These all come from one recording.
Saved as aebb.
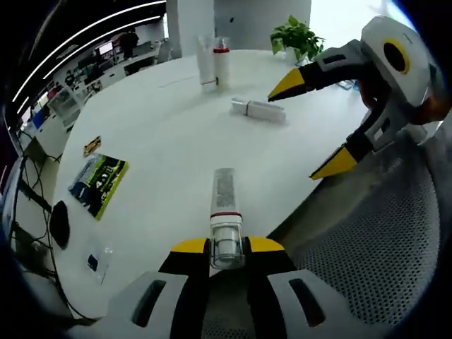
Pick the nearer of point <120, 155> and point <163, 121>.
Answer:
point <120, 155>
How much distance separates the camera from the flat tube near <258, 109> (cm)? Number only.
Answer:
28.2
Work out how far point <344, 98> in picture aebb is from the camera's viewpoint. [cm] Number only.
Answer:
45.8
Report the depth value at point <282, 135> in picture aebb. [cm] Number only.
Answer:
26.7
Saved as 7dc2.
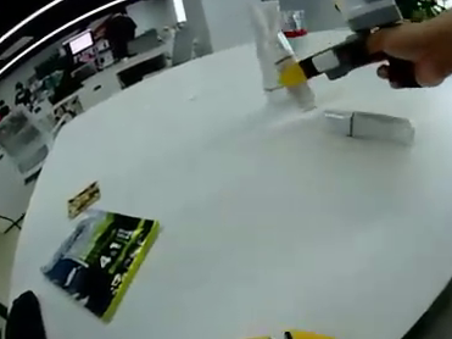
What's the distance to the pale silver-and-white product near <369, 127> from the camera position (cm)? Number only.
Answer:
28.4
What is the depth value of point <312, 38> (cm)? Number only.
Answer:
101.9
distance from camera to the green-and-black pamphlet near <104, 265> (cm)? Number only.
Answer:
23.7
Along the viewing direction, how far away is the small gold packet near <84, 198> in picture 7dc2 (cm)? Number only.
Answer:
36.6
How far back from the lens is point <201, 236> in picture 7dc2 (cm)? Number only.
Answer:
23.7
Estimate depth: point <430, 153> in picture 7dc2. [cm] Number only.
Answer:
24.6
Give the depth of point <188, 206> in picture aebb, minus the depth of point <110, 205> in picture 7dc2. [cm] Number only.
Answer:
-14.3
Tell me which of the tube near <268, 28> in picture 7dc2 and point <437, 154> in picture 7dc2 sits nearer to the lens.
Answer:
point <437, 154> in picture 7dc2
